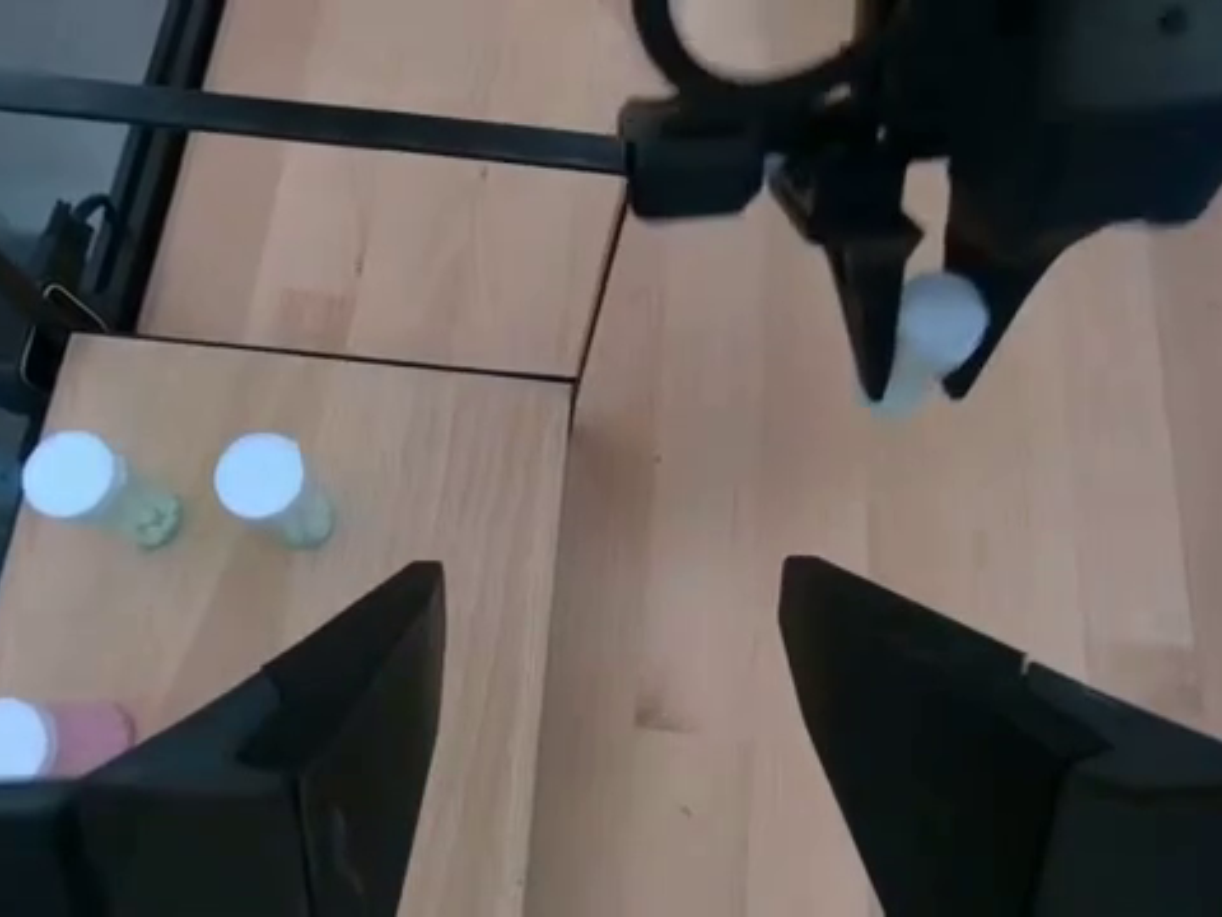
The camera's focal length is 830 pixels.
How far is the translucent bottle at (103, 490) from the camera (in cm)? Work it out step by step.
Real size ≈ 2.1 cm
Edges: (93, 522), (115, 455)
Apparent size = √((115 - 93)² + (522 - 455)²) = 71 px
Distance from the camera = focal length · real size / apparent size = 830 · 2.1 / 71 = 24.5 cm
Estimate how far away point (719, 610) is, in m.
0.347
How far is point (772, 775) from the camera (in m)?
0.330
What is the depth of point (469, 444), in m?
0.315
